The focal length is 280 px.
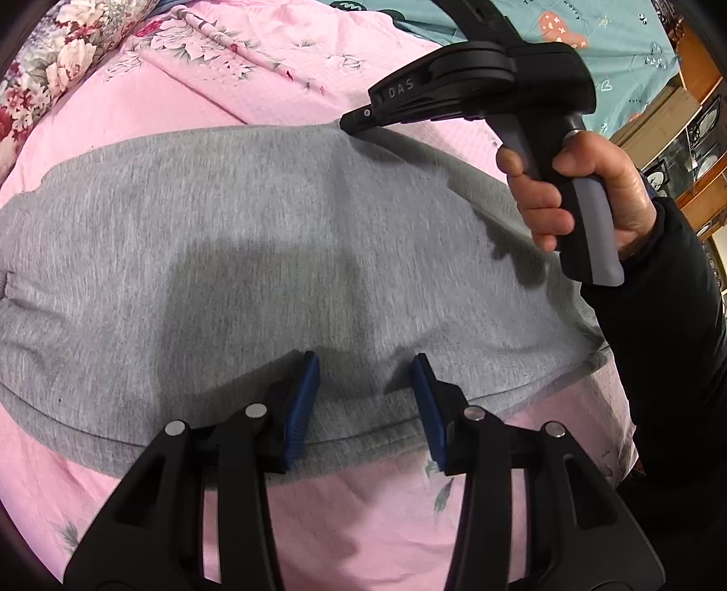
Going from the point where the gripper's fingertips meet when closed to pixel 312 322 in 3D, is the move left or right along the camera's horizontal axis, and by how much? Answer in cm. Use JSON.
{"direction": "left", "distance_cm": 2.3}

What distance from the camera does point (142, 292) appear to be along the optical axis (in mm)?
94

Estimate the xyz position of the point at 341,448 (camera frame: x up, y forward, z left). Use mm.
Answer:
(-68, 106, 9)

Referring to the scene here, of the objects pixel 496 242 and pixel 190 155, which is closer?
pixel 190 155

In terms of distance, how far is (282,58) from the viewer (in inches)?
9.03

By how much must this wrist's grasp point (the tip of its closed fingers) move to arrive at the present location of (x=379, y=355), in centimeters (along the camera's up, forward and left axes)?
(0.3, 0.1, -0.8)

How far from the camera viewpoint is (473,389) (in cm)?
13.7

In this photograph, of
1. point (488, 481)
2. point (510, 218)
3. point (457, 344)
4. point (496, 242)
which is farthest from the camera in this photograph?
point (510, 218)

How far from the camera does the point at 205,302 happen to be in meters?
0.107

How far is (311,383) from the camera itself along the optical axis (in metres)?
0.102

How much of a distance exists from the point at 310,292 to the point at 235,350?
0.044m

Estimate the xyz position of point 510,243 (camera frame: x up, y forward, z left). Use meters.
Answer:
(0.036, 0.198, -0.117)

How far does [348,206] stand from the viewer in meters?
0.158

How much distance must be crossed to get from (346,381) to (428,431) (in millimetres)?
48

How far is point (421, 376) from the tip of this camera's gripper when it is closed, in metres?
0.033

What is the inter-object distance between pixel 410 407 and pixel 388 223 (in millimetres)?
105

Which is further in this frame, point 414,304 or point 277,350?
point 414,304

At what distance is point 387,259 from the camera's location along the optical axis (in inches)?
6.14

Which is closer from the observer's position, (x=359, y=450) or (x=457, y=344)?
(x=359, y=450)

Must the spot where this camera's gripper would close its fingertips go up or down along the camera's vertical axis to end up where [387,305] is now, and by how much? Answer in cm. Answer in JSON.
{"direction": "up", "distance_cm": 2.7}

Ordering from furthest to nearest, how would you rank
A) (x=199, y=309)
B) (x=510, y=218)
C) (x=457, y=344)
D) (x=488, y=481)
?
(x=510, y=218)
(x=457, y=344)
(x=199, y=309)
(x=488, y=481)

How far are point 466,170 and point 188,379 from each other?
0.792ft

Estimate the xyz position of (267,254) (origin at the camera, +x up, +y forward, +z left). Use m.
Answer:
(0.016, 0.125, 0.045)

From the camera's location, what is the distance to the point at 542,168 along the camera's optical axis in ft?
0.393

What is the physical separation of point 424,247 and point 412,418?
100 mm

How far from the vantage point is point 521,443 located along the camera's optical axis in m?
0.065

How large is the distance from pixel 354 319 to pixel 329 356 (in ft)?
0.073
